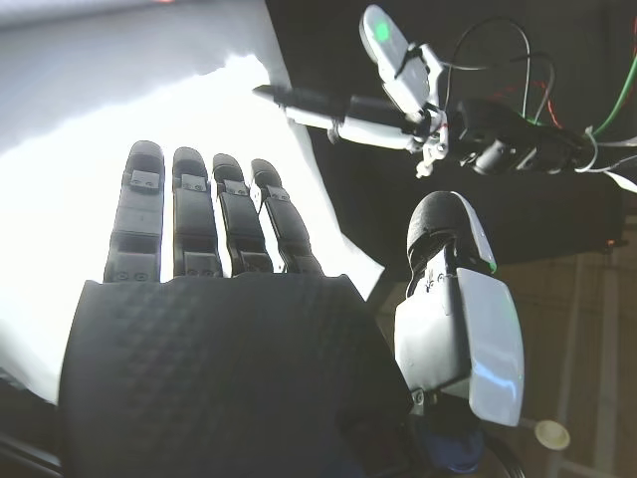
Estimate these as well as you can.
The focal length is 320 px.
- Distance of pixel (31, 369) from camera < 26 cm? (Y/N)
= N
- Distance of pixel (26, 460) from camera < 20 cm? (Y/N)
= N
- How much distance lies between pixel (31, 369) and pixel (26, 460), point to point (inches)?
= 5.3
